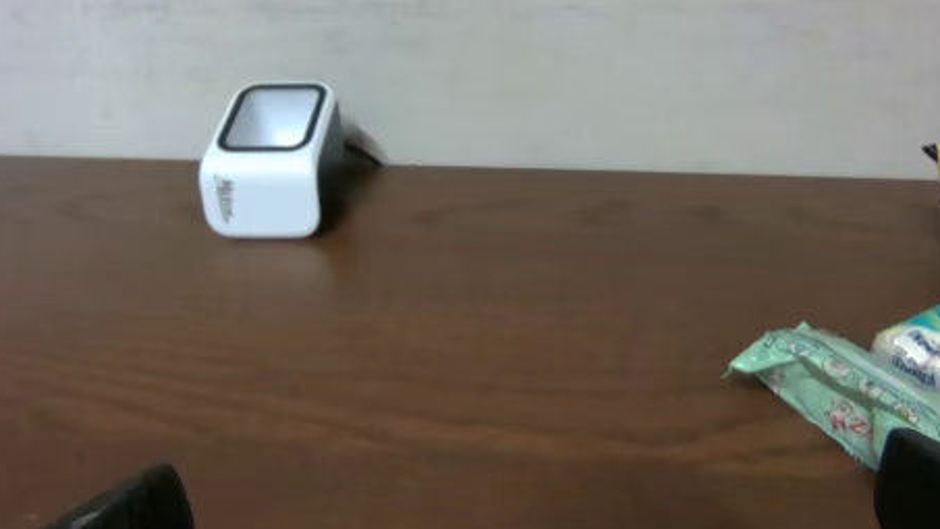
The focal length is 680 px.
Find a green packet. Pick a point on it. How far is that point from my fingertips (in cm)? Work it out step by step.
Where the fingertips would meet: at (513, 510), depth ≈ 9.5 cm
Green packet: at (849, 393), depth ≈ 30.1 cm
Forward = object depth - fingertip depth = 30.1 - 9.5 = 20.6 cm
Right of the fingertips ≈ 15.1 cm
Down from the fingertips ≈ 2.4 cm
Straight-line distance = √(forward² + right² + down²) = √(20.6² + 15.1² + 2.4²) = 25.7 cm
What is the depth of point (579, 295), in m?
0.43
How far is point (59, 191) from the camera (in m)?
0.58
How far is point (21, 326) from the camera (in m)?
0.42
